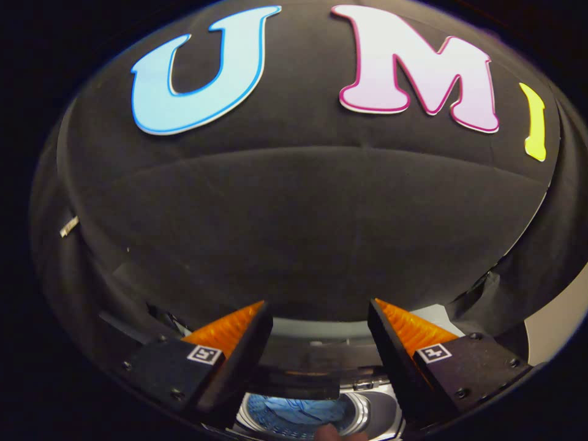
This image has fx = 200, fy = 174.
point <467, 122> distance from viewpoint	229 mm.
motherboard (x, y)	Not in frame.
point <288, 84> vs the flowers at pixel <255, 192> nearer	Not in this picture.
point <411, 94> depth	225 mm.
camera-to-black cloth wall at pixel <304, 220> distance	384 mm.
